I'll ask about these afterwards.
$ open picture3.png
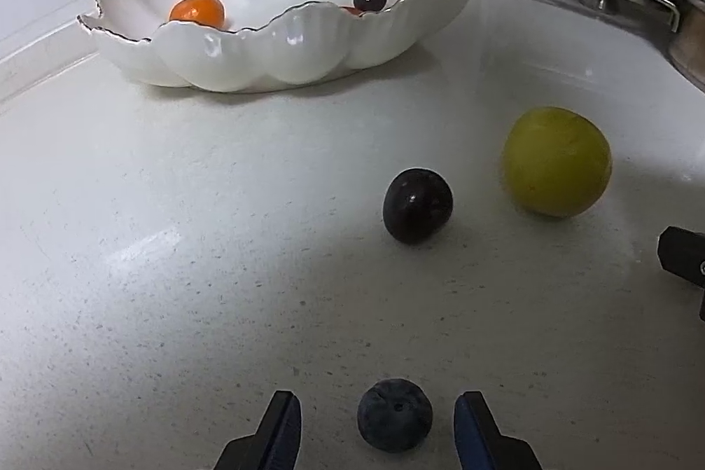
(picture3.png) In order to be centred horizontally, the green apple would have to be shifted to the left.
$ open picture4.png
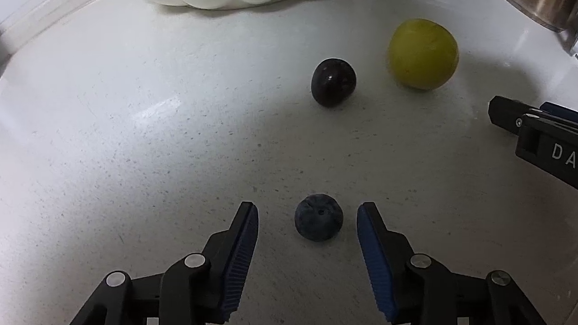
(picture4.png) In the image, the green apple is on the right.
